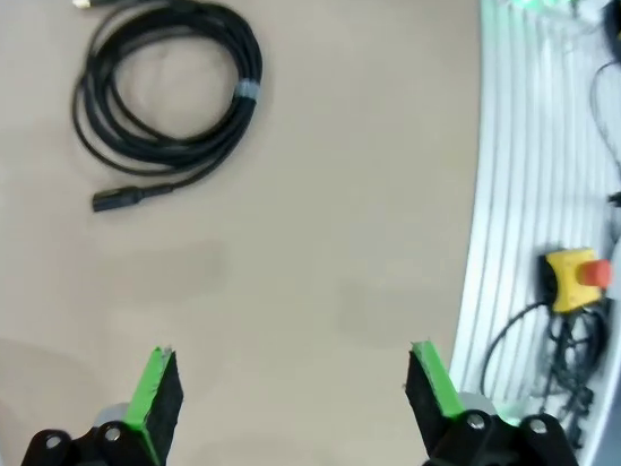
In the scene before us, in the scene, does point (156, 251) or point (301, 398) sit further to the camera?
point (301, 398)

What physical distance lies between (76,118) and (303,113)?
16.6 centimetres

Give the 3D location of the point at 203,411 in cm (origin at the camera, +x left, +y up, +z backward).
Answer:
(8.1, -13.5, -28.4)

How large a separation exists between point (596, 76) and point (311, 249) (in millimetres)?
634

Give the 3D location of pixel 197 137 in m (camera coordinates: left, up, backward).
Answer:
(0.076, 0.065, -0.266)

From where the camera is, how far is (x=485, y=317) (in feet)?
1.686

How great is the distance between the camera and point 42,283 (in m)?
0.252

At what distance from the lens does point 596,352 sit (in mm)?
553

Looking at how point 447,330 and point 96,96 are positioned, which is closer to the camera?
point 96,96

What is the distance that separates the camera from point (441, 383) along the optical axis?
0.112 meters

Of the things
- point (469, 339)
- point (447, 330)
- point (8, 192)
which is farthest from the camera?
point (469, 339)

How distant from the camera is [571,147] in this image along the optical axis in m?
0.543

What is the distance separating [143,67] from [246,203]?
0.127 metres

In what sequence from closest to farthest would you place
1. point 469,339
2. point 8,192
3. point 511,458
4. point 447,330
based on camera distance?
point 511,458
point 8,192
point 447,330
point 469,339

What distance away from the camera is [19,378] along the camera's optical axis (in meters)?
0.247

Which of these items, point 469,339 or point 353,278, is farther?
point 469,339

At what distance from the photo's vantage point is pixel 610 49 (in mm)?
562

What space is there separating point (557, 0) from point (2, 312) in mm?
797

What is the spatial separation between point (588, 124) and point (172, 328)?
2.205 feet

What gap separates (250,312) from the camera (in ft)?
0.953

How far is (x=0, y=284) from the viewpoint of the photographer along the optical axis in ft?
0.797

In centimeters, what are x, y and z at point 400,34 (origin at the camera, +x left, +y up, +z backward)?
(-7.6, 16.5, -30.9)

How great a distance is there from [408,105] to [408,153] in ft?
0.128
